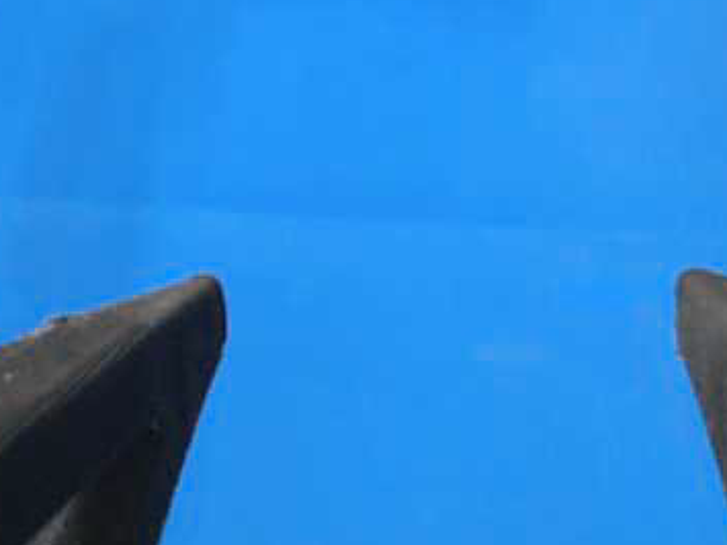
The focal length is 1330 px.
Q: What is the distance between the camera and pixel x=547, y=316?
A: 51.3 cm
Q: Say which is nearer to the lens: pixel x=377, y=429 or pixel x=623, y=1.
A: pixel x=377, y=429
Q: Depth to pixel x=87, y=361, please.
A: 11.9 cm
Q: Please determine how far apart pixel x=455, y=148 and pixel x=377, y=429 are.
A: 15.1 cm
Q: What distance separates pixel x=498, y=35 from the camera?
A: 62.5 cm
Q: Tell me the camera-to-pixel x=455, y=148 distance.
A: 57.6 cm
